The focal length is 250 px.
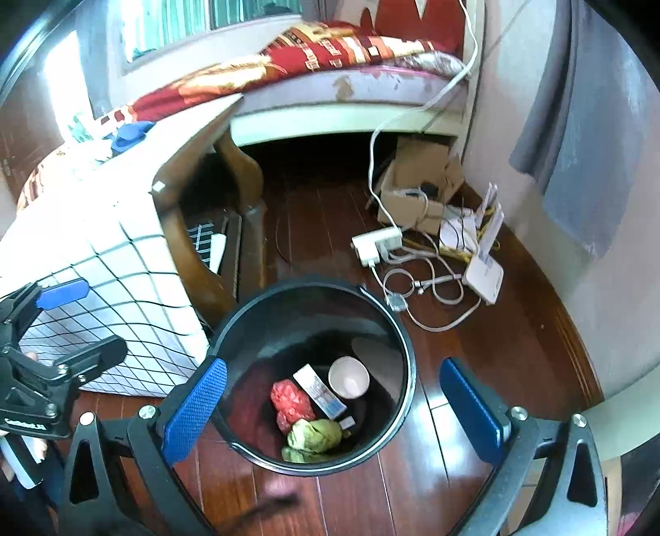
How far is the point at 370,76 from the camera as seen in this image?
530 mm

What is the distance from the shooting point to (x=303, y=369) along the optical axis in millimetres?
446

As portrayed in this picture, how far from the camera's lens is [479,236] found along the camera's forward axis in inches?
27.96

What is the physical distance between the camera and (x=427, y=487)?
0.33m

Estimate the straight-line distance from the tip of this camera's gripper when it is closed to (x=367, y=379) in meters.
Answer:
0.31

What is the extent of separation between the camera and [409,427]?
416 millimetres

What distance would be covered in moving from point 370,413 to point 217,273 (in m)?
0.46

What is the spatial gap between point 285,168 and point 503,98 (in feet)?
3.03

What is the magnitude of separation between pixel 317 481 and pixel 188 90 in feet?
3.10

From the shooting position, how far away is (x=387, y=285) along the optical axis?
2.039 feet

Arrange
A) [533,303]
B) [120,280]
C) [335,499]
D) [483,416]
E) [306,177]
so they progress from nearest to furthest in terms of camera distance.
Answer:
[483,416] < [120,280] < [335,499] < [533,303] < [306,177]

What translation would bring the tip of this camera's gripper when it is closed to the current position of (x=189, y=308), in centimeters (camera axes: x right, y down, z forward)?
(-14.3, -1.3, 9.0)

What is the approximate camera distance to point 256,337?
1.150 feet

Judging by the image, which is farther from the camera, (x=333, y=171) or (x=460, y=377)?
(x=333, y=171)

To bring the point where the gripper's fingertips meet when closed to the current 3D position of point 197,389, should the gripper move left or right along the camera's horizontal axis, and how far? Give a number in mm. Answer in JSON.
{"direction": "left", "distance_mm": 54}

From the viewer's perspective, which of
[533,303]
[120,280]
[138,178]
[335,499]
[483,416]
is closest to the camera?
[483,416]

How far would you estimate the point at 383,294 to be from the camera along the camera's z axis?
606 mm

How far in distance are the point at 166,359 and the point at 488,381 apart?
615 mm

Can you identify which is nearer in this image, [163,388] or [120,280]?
[120,280]

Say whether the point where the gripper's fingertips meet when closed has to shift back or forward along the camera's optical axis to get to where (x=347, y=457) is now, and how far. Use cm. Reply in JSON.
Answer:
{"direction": "forward", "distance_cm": 6.9}

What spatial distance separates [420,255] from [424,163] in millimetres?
389

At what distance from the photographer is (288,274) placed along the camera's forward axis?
67.1 cm

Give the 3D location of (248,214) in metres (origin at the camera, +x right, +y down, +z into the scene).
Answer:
(-0.252, -0.209, 0.707)

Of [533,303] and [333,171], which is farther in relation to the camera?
[333,171]

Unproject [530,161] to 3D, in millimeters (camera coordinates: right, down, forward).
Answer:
(423, -263, 369)

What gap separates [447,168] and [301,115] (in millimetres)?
535

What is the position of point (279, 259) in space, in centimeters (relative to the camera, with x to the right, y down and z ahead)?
(-15.2, -7.0, 70.5)
